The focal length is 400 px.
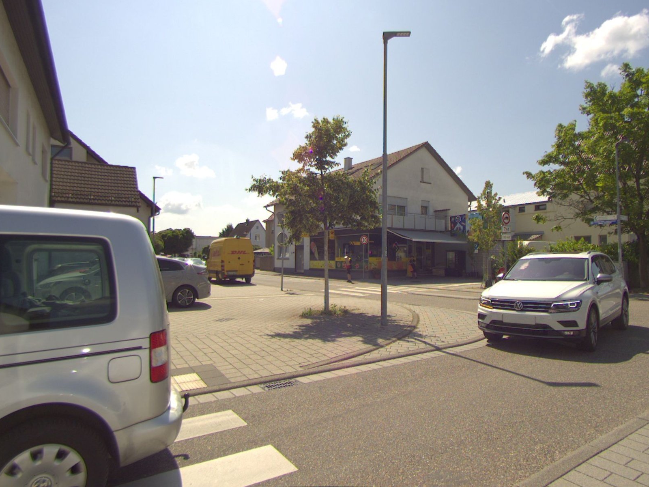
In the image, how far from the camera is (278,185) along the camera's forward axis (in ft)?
32.0

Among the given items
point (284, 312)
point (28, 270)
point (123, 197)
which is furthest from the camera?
point (123, 197)

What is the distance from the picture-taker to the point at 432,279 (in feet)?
83.1

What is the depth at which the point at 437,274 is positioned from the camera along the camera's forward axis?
28.8 meters

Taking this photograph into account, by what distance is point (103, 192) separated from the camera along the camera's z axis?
20307mm

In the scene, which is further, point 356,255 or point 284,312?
point 356,255

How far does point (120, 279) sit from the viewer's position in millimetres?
2412

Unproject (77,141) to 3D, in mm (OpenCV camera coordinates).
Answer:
(-16382, -6475, 26881)

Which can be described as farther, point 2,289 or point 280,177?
point 280,177

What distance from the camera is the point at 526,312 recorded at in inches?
262

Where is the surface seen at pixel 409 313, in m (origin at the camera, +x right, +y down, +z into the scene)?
(2.17, 1.71, 10.16)

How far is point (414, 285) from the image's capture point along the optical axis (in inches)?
801

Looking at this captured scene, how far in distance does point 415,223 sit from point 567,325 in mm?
23748

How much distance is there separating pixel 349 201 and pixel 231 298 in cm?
560

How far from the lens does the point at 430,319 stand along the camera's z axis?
922 centimetres

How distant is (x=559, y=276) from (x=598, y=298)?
0.88 meters

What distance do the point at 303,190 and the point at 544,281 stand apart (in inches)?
225

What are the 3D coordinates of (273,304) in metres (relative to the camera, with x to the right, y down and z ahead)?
(-1.53, 1.76, 12.01)

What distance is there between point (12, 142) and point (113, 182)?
10.9 meters

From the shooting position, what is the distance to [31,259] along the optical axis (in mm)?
3394

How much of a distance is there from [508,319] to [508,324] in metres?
0.11

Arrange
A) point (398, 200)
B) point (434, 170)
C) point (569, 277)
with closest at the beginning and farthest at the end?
point (569, 277)
point (398, 200)
point (434, 170)
